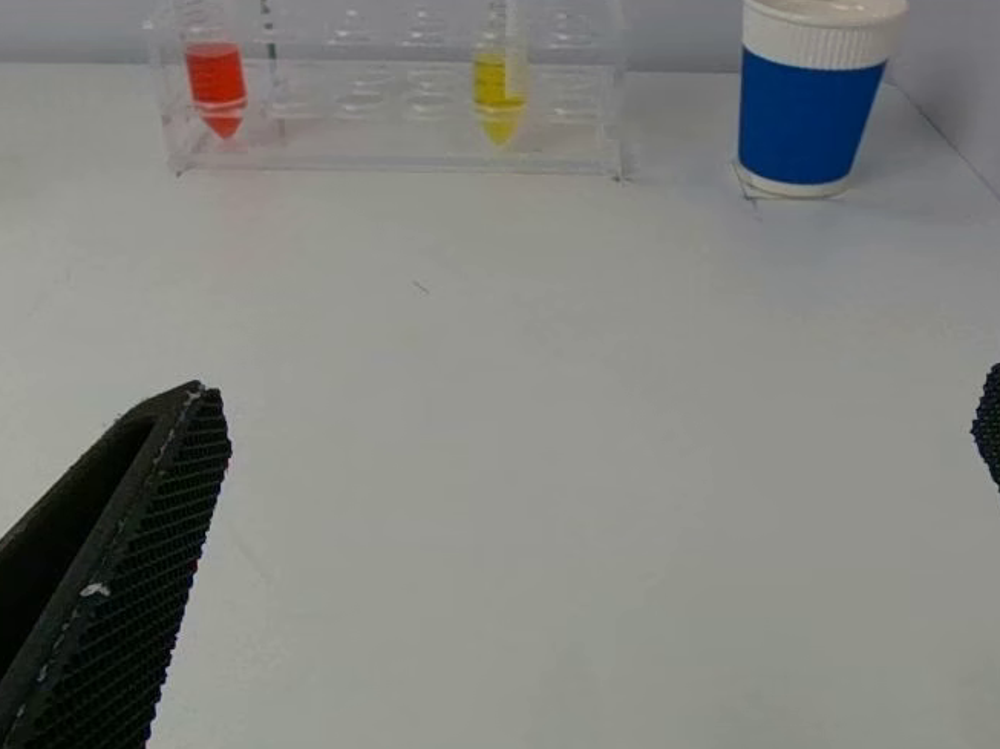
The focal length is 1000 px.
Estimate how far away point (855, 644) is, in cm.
28.1
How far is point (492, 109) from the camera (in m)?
0.508
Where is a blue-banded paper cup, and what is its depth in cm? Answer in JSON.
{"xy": [820, 22], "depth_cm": 44.5}
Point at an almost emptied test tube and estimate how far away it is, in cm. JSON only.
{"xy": [215, 68], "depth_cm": 49.9}
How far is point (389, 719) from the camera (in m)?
0.259
